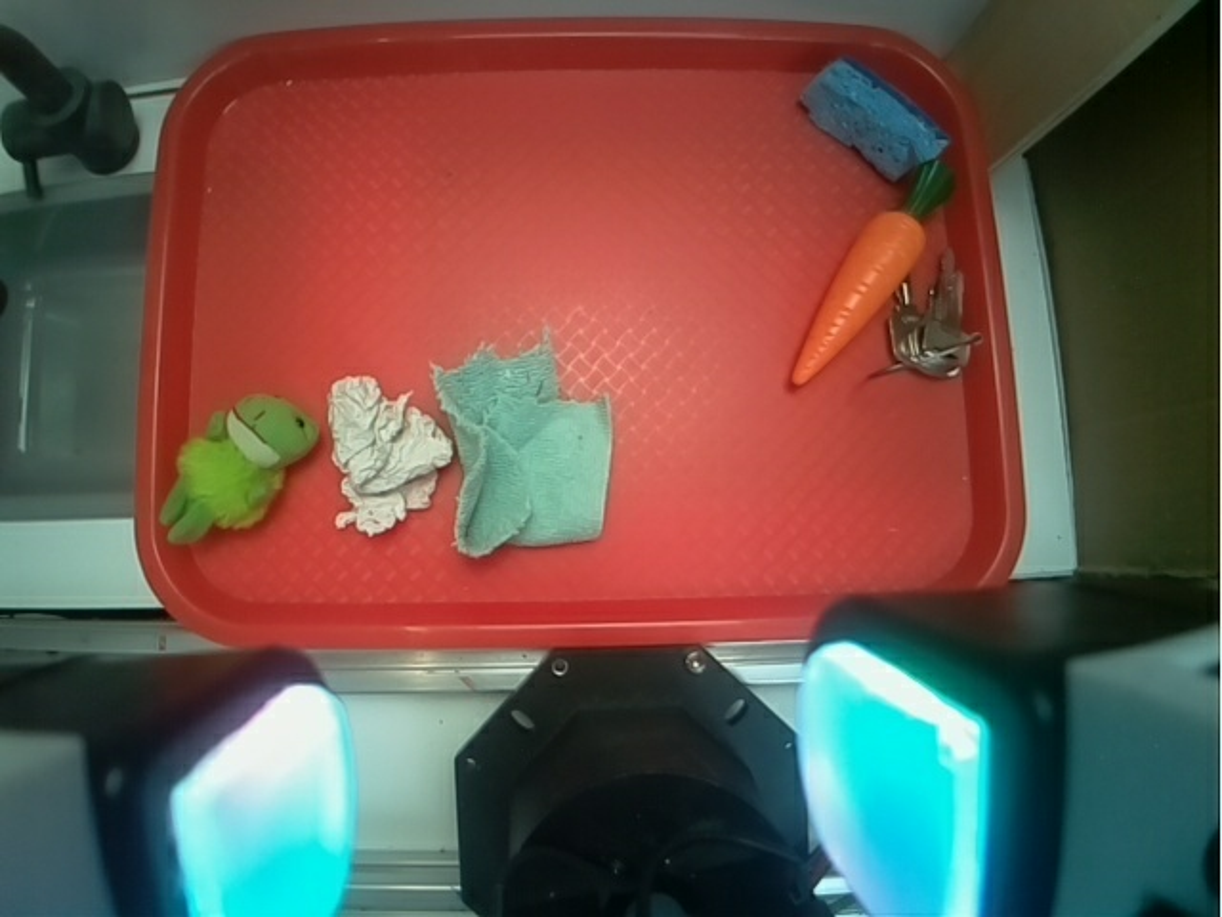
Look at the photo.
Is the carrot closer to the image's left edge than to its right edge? no
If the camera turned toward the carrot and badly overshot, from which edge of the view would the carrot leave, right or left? left
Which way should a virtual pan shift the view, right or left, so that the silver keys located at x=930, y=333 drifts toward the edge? left
